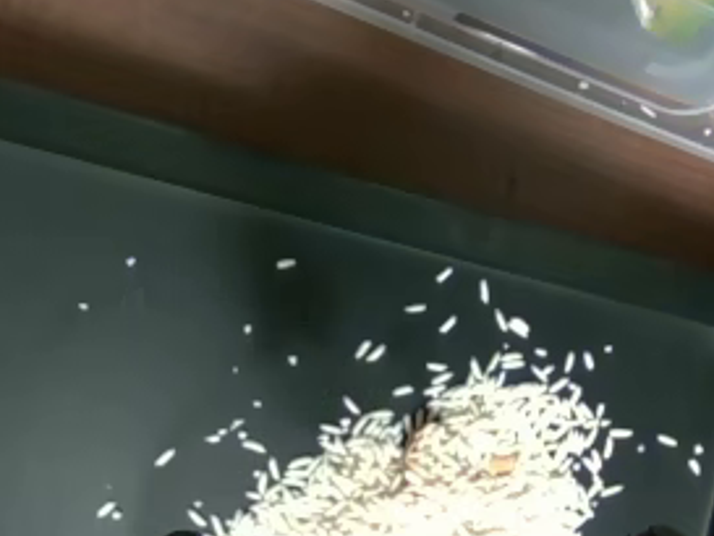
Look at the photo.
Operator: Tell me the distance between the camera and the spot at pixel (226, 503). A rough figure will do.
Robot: The spot at pixel (226, 503) sits about 233 mm away.
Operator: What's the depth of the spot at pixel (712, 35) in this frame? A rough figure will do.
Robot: Looks like 204 mm.
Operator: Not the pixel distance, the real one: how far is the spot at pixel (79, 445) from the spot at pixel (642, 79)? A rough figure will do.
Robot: ~189 mm
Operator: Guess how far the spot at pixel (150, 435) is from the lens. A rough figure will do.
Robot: It's about 231 mm away.
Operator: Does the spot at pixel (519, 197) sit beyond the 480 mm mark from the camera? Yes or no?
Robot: no
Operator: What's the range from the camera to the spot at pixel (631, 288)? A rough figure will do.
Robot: 239 mm.
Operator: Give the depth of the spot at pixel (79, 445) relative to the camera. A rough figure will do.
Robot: The camera is 229 mm from the spot at pixel (79, 445).
